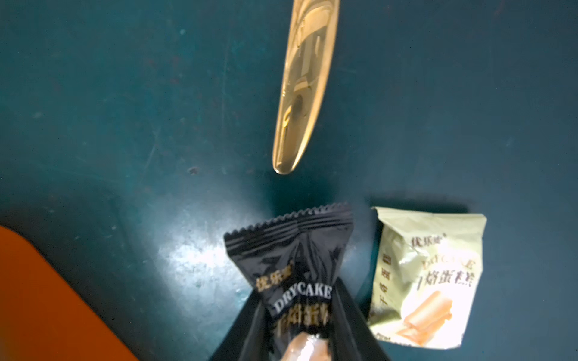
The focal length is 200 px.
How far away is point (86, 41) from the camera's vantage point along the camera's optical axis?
81mm

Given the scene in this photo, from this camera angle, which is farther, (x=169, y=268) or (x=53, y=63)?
(x=169, y=268)

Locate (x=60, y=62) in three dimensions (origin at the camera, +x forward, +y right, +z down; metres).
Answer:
(0.083, -0.094, -0.044)

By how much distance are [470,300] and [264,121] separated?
0.130 metres

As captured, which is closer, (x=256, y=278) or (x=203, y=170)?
(x=256, y=278)

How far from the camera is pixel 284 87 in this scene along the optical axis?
0.086 meters

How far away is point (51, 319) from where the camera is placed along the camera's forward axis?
94 mm

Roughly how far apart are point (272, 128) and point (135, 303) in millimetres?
120

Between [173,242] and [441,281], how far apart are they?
0.441ft

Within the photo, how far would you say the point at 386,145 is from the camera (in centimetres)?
9.7

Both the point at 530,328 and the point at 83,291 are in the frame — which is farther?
the point at 530,328

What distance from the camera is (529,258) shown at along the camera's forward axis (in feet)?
0.390

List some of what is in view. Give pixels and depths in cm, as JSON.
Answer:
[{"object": "pale yellow wrapped cookie packet", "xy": [428, 281], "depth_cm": 9.6}, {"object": "black wrapped cookie packet", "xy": [291, 259], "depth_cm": 7.6}]

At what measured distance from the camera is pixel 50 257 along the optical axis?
0.341 feet

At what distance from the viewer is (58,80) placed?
3.32 inches

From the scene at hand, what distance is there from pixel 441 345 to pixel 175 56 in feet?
0.597

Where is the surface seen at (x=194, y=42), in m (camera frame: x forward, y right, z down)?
(0.083, -0.040, -0.052)

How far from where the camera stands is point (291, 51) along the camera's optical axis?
0.082 m
